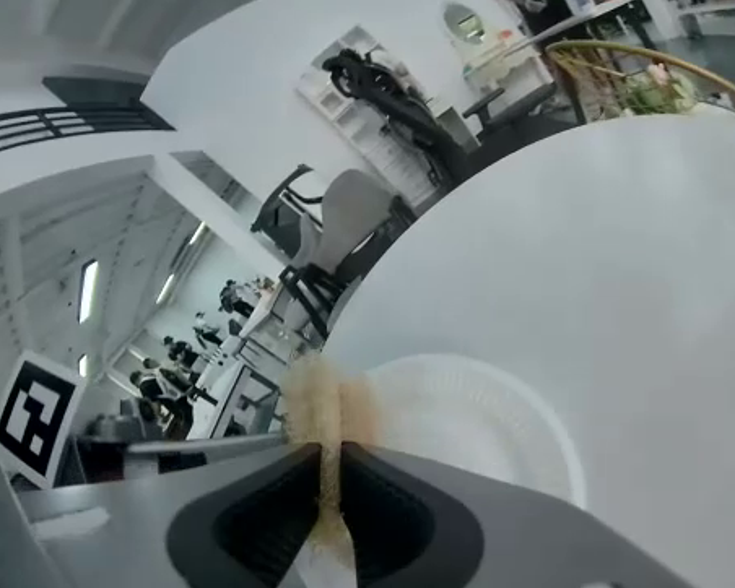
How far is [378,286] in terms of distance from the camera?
32.9 centimetres

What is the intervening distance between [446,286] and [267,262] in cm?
252.8

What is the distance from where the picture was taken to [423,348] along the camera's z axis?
219 mm

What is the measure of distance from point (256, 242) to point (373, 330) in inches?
97.38

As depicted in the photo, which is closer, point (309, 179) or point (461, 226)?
point (461, 226)

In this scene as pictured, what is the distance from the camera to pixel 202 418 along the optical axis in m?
1.073

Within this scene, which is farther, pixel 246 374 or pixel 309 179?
pixel 309 179

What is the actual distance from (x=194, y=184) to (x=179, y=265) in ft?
11.279

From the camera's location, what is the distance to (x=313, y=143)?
2.718 meters

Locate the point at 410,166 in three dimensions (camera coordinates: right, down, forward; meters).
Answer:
(0.481, -1.371, 2.558)

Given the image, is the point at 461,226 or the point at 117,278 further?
the point at 117,278

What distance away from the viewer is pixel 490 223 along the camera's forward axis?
0.838 feet

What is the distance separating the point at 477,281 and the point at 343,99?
3.131 m

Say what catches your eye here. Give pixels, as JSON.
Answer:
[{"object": "scrubber", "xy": [326, 398]}, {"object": "plate", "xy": [480, 424]}]

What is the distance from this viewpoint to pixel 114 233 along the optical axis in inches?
90.20

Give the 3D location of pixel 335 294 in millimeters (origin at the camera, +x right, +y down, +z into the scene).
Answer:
(-151, 2, 1175)

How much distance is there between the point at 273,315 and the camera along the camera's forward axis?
207.6 centimetres

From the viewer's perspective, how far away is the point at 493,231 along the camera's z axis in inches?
9.64
